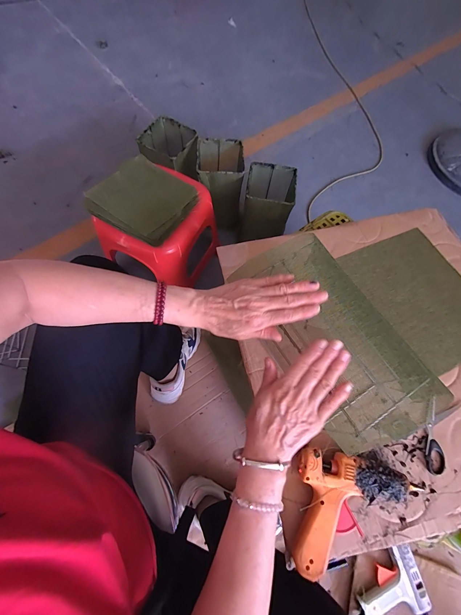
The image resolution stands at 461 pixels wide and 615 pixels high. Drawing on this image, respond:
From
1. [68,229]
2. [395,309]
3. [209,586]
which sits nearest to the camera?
[209,586]

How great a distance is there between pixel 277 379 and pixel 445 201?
127.3cm

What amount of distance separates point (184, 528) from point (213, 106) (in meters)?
1.600

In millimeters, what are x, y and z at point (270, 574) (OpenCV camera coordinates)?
(42, 281, 278)

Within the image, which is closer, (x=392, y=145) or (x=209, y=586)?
(x=209, y=586)

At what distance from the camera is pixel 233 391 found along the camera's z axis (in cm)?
77.5

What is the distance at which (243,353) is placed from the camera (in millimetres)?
491

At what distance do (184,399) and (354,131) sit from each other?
1415mm

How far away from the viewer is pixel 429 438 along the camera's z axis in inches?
17.54

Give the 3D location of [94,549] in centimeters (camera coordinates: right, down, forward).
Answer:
(-12.5, 22.1, 24.2)

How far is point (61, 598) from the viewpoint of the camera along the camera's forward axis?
0.673 ft

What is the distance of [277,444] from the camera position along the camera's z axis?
1.019 feet

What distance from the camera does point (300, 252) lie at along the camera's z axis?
16.16 inches

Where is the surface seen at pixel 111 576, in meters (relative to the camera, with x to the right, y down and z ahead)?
(-0.109, 0.248, 0.244)

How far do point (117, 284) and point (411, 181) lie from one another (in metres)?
1.347

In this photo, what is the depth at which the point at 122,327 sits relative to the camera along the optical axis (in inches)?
17.01

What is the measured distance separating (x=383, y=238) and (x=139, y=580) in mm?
723

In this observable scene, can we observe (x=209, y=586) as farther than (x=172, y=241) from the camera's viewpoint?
No

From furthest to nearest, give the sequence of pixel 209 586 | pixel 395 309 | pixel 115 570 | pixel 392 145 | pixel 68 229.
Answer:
pixel 392 145, pixel 68 229, pixel 395 309, pixel 209 586, pixel 115 570

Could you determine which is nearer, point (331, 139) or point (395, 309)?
point (395, 309)

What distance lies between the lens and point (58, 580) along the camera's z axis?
0.209 m

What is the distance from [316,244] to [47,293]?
37.1 cm

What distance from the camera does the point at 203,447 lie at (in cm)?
72.0
